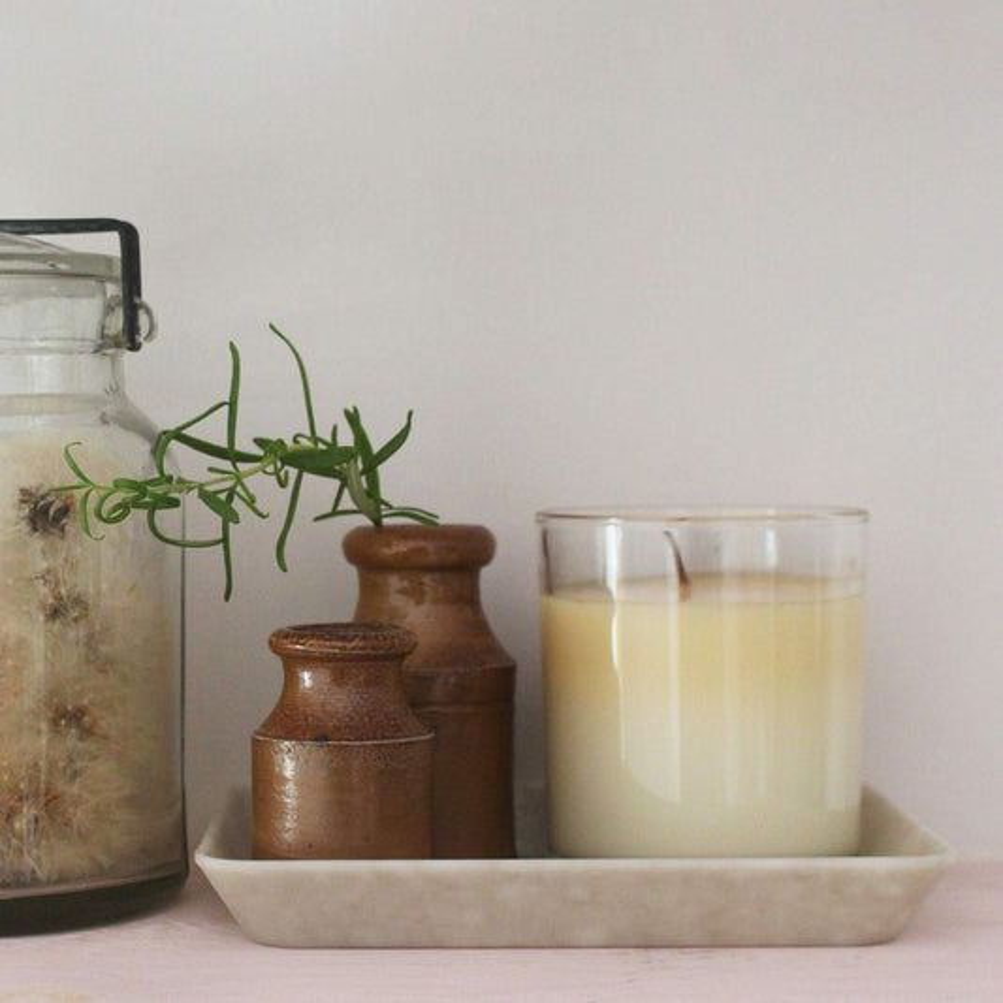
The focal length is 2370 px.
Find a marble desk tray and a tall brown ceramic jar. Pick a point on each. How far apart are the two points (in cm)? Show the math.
Marble desk tray: at (574, 891), depth ≈ 57.1 cm
Tall brown ceramic jar: at (448, 672), depth ≈ 62.2 cm
Gap in the image plane ≈ 5.8 cm
Depth gap = 62.2 − 57.1 = 5.1 cm
Distance = √(gap in the image plane² + depth gap²) = √(5.8² + 5.1²) = 7.7 cm
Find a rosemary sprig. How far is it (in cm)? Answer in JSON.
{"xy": [245, 471], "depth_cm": 65.2}
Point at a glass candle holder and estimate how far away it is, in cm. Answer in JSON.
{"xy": [704, 682], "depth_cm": 59.8}
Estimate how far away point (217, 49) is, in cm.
68.8
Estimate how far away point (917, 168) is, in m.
0.694
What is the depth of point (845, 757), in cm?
61.2
